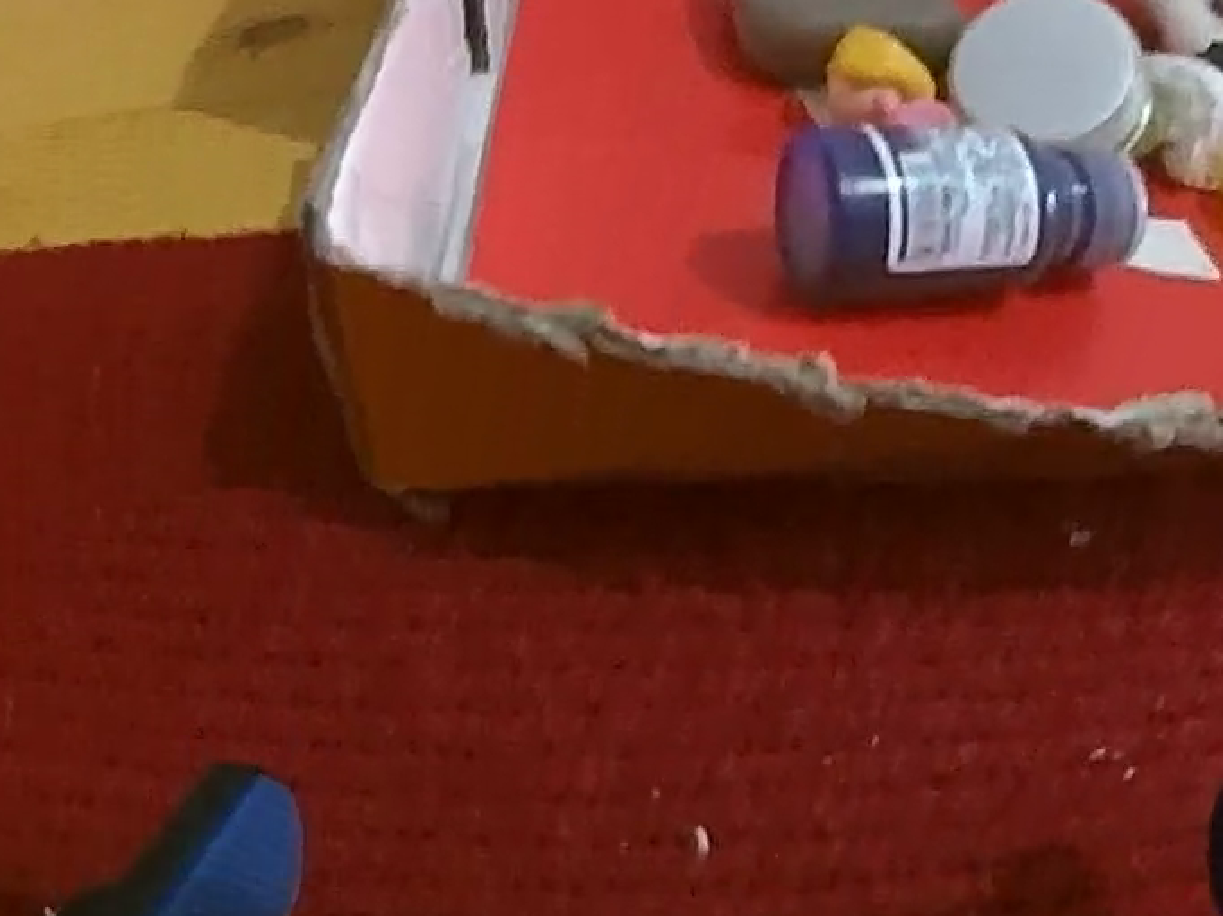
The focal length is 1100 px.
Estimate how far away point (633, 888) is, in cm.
12.0
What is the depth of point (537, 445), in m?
0.129
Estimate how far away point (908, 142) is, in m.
0.156
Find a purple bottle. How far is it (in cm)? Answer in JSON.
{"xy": [940, 212], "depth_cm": 15.5}
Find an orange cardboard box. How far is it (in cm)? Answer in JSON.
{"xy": [465, 400], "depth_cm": 12.3}
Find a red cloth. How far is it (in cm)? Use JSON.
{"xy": [662, 651], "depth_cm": 14.0}
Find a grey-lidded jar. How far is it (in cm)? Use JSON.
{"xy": [1051, 69], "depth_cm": 19.4}
